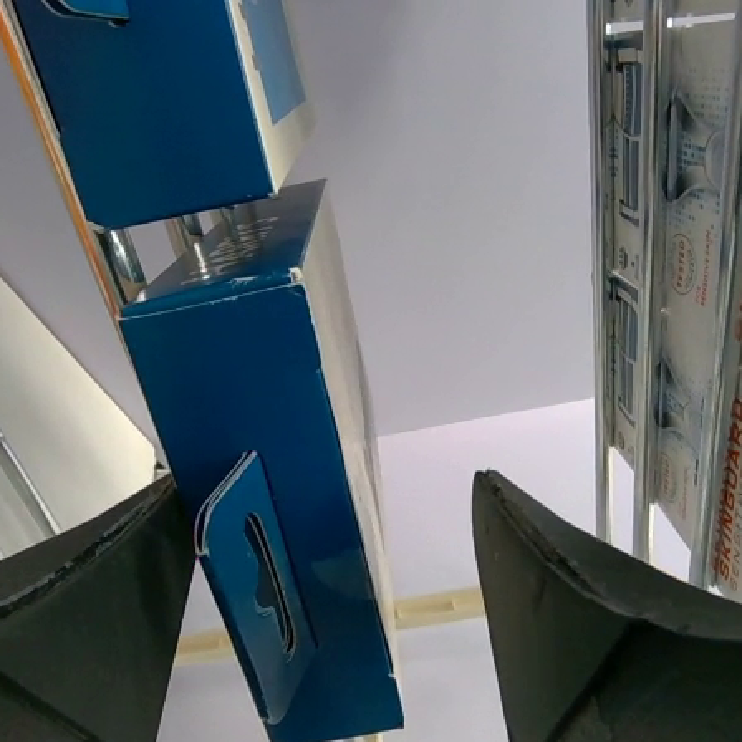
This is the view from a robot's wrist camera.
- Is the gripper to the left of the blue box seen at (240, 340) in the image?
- no
